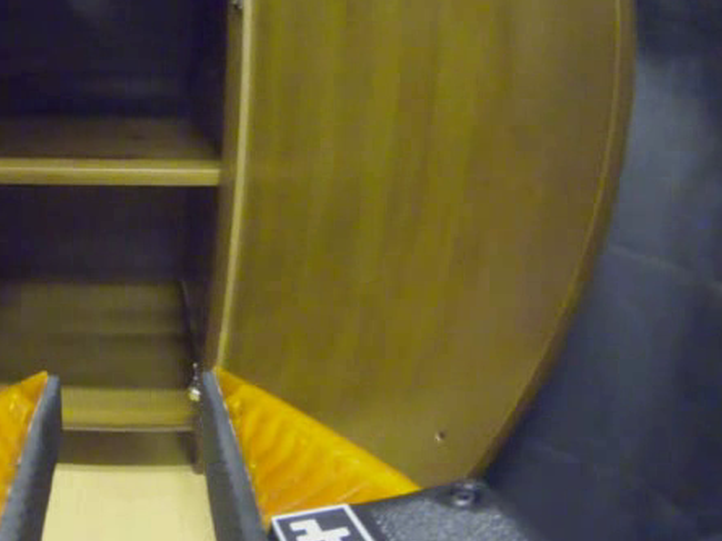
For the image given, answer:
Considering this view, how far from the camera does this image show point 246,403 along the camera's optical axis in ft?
0.446

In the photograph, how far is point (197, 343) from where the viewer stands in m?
0.527

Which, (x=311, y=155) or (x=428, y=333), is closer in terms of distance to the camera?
(x=428, y=333)

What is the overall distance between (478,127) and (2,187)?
0.660 meters

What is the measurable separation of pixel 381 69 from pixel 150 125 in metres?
0.387

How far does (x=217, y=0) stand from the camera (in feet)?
1.222

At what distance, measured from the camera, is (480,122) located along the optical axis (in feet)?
0.510

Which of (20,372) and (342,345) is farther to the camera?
(20,372)

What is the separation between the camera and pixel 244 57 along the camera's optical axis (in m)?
0.303

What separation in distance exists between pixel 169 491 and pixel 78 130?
1.464 ft

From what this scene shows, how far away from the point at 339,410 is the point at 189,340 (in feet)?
1.350

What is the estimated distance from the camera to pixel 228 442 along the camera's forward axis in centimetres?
11.5

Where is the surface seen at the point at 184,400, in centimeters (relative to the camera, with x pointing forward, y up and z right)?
(50.4, -15.6, -16.8)

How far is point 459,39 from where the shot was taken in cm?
15.4

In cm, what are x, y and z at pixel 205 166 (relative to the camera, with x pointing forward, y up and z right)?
(37.0, 8.8, -11.5)

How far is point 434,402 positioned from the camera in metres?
0.188

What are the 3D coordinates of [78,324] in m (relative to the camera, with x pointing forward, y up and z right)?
(0.586, -0.088, -0.345)

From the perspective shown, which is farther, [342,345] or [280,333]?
[280,333]

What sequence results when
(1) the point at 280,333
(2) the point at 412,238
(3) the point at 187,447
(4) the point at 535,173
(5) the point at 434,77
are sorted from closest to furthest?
(4) the point at 535,173 < (5) the point at 434,77 < (2) the point at 412,238 < (1) the point at 280,333 < (3) the point at 187,447

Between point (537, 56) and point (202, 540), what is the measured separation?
51.6cm

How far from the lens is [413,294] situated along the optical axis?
19.8 centimetres

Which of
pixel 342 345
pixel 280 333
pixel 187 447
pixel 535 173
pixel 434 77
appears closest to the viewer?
pixel 535 173

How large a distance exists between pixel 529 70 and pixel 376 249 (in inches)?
4.20
